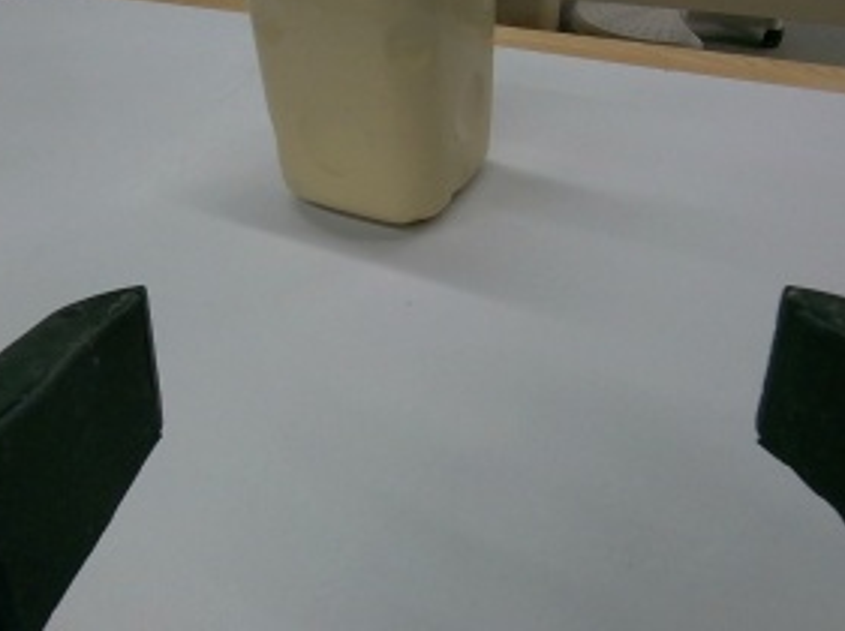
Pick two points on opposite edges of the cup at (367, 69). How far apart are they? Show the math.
Actual span ~ 9.7 cm
Opposite edges: (260, 69), (491, 69)
Span in the image = 491 - 260 = 231 px
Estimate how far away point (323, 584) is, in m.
0.168
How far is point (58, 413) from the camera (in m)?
0.062
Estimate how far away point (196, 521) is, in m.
0.184
